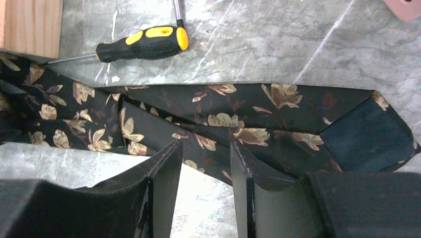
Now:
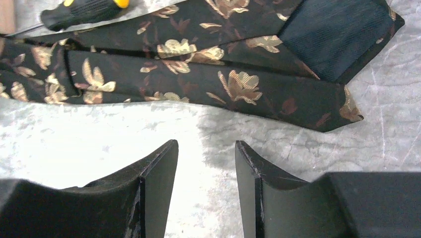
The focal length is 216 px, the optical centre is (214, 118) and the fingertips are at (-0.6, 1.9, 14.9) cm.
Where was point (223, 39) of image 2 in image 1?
[271, 125]
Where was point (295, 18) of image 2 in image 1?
[337, 125]
